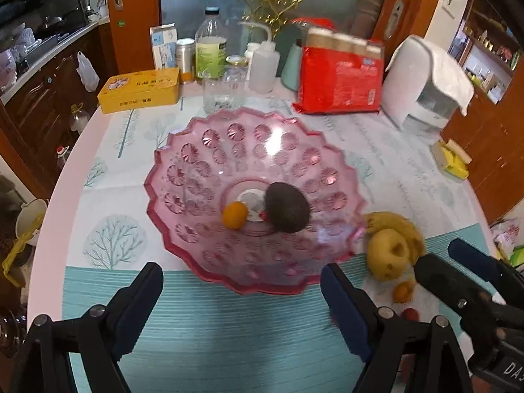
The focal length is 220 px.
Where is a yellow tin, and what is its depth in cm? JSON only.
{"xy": [141, 90], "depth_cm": 39.0}
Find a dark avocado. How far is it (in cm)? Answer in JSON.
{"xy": [286, 208], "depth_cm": 25.8}
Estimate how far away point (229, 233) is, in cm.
28.4
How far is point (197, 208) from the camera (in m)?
0.286
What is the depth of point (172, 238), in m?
0.216
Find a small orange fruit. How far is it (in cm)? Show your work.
Position in the image: (235, 215)
Endpoints: (231, 230), (238, 201)
Size in pixels = sqrt((238 - 231)^2 + (230 - 201)^2) = 30 px
True size ≈ 3.7 cm
Depth = focal length * true size / size in pixels = 220 * 3.7 / 30 = 27.1 cm
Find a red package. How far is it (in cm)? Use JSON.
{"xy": [340, 77], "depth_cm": 39.2}
